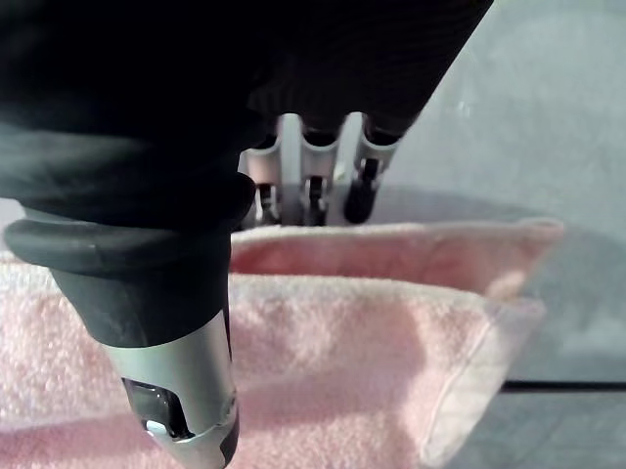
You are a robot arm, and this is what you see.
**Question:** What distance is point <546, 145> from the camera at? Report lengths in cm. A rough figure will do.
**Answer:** ~16 cm

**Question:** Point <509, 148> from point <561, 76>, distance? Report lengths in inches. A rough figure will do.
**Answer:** ~2 in

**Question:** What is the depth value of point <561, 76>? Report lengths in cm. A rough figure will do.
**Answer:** ~16 cm

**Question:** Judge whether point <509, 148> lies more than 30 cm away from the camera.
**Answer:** No

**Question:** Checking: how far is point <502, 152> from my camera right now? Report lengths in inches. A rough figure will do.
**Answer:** ~6 in

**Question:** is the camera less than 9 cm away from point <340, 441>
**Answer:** No

